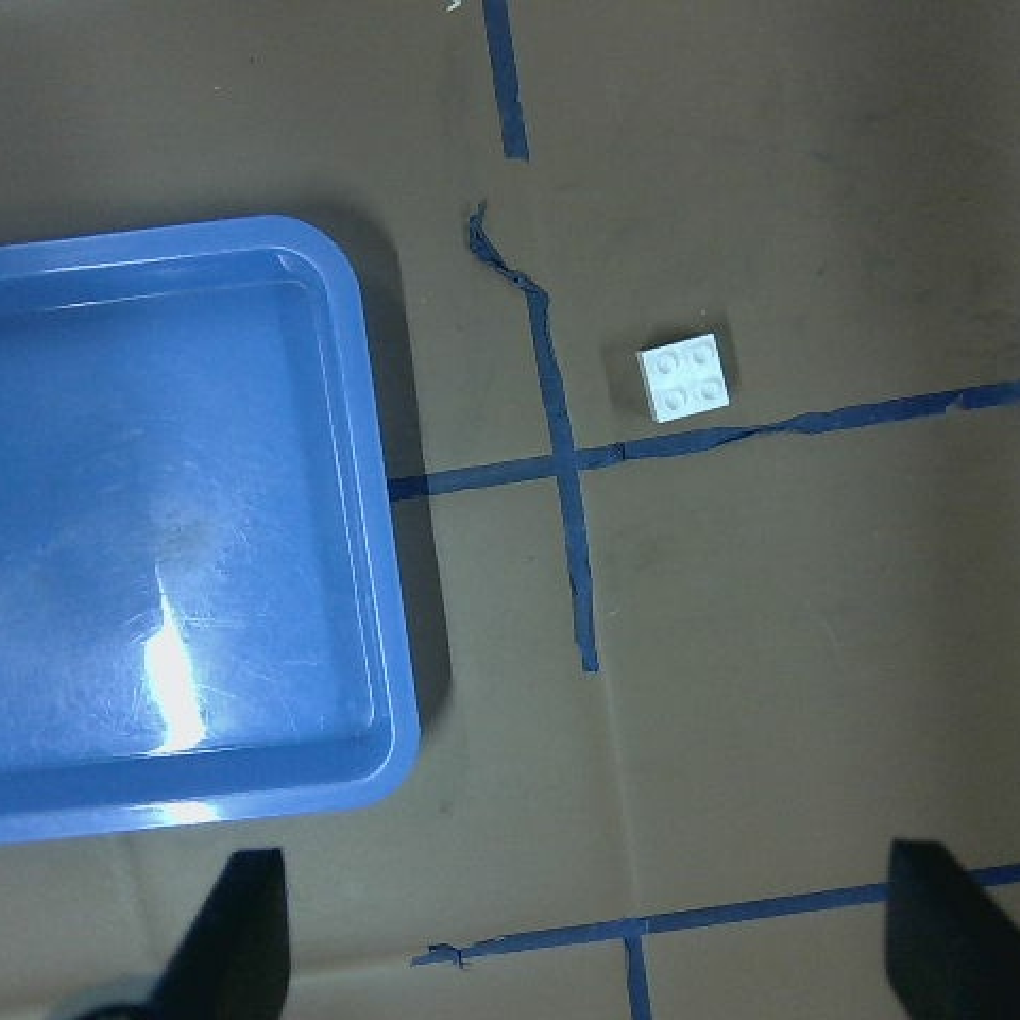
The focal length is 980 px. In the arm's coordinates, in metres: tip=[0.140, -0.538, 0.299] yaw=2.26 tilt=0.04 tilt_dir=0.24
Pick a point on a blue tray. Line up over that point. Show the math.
Blue tray: at (113, 615)
Where the gripper would land: (548, 549)
Error right in the image ≈ -0.206 m
Error up in the image ≈ -0.030 m
Image right, in the arm's axes = (cos(yaw), sin(yaw)) = (cos(2.26), sin(2.26)) = (-0.636, 0.772)
Image up, in the arm's axes = (-sin(yaw), cos(yaw)) = (-0.772, -0.636)
Move = error right × image right + error up × image up = -0.206 × (-0.636, 0.772) + (-0.030) × (-0.772, -0.636) = (0.154, -0.140) m
Goal = tip + move = (0.140, -0.538) + (0.154, -0.140) = (0.294, -0.678) m
Distance to move = √(0.154² + (-0.140)²) = 0.208 m
Lined up to begin with (within 0.02 m)? 0.208 ≥ 0.02, so no
